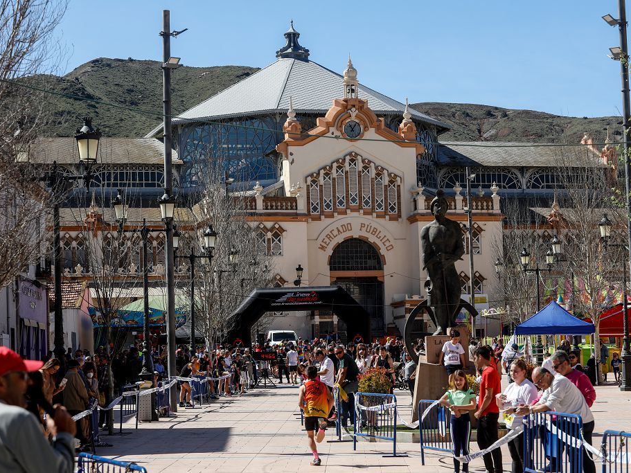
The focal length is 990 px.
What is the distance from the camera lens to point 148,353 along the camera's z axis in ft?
84.0

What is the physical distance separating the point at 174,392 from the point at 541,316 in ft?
40.9

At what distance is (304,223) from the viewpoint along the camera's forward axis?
71.1 meters

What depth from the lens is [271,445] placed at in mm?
17635

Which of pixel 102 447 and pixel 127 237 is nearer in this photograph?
pixel 102 447

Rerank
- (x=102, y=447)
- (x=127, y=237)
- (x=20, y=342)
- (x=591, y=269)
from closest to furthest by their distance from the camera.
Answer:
(x=102, y=447)
(x=20, y=342)
(x=591, y=269)
(x=127, y=237)

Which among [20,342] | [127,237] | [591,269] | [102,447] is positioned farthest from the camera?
[127,237]

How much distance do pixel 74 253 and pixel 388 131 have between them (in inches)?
968

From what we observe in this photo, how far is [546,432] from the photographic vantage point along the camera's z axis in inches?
438

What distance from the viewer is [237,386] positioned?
38.4 metres

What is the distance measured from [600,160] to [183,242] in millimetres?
23873

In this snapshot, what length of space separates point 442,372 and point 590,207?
35.6m

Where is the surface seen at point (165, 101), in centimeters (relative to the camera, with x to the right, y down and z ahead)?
(-365, -330, 2424)

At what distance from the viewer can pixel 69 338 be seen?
47.4 meters

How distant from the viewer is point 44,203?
2068cm

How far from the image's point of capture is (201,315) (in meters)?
48.9

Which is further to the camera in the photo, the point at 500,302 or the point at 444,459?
the point at 500,302

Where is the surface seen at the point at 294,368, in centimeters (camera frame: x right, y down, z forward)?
(-94, 596, 4474)

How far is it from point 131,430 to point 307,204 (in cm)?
5102

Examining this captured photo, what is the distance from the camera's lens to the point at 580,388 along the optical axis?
41.5ft

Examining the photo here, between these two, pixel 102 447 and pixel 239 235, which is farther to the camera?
pixel 239 235

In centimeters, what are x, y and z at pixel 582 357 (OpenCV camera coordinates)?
(1099, 498, 4093)

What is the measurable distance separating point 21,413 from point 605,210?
1915 inches
